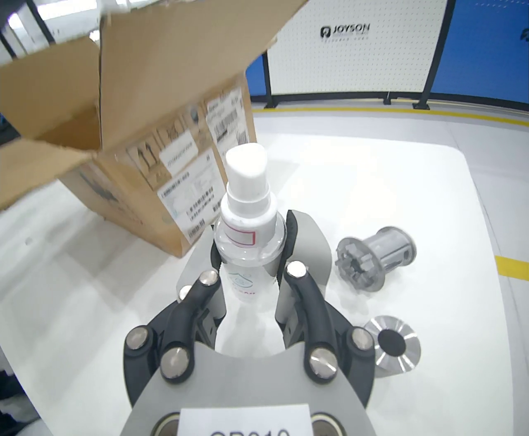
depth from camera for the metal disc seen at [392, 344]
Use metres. around 0.136 metres
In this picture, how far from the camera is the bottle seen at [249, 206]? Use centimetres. around 7.8 centimetres
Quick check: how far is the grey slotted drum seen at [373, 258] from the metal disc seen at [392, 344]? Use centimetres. around 7.1 centimetres
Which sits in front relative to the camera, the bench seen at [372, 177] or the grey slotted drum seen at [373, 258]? the grey slotted drum
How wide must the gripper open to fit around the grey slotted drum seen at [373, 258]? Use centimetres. around 4.6 centimetres
